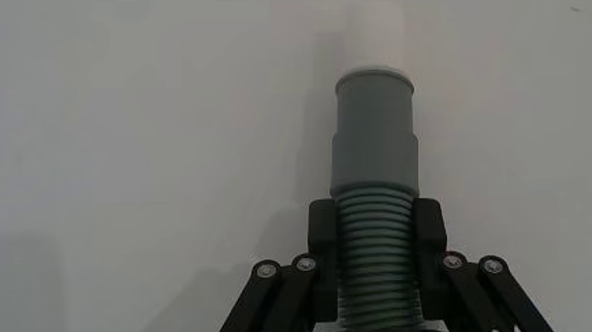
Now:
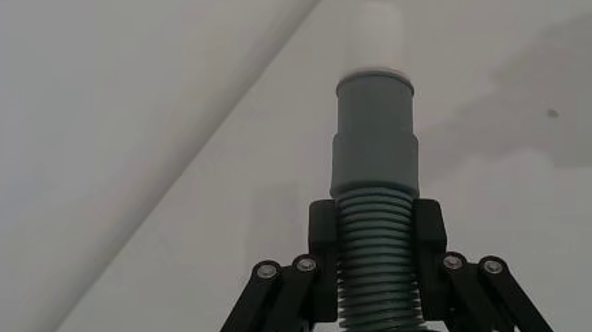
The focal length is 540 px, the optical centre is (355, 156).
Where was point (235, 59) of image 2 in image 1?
out of view
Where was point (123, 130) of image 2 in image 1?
out of view
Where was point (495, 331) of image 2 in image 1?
on the gripper
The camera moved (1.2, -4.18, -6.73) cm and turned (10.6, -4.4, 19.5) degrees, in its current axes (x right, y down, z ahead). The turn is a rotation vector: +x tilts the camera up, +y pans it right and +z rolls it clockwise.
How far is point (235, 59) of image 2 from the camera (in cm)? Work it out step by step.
Match in image 1: out of view, so can't triangulate
Estimated depth ≈ 30.5 cm
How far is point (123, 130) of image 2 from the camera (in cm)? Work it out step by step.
Match in image 1: out of view, so can't triangulate
Estimated depth ≈ 25.4 cm
